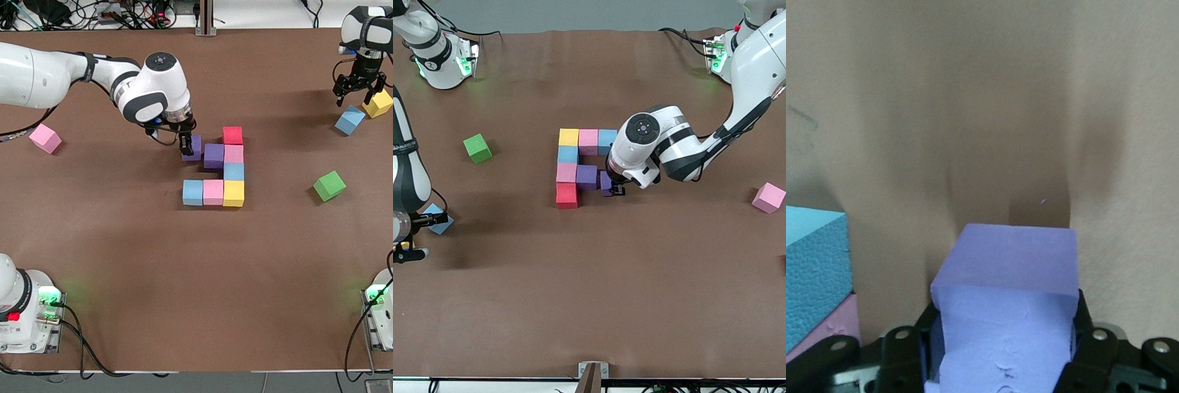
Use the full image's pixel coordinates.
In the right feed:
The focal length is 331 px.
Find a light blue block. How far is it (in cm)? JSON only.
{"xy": [797, 278], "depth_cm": 17.2}
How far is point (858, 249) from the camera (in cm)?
21.4
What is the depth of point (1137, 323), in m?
0.208
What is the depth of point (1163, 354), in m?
0.103
